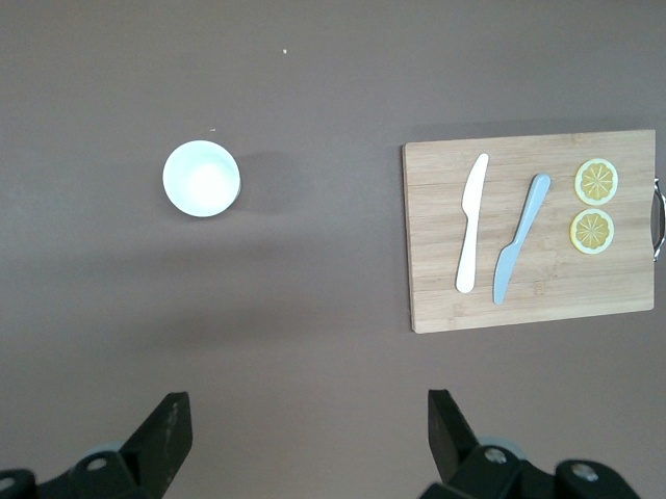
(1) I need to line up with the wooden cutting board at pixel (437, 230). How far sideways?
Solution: 14.1cm to the right.
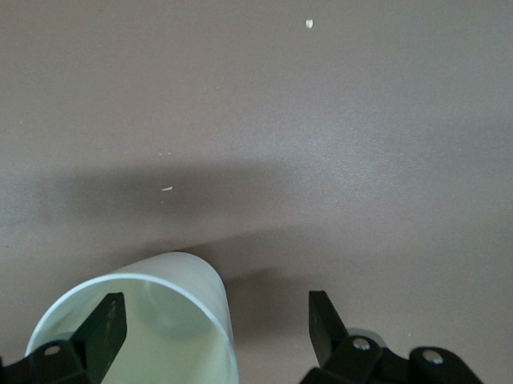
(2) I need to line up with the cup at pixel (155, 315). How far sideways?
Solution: 3.9cm to the left.
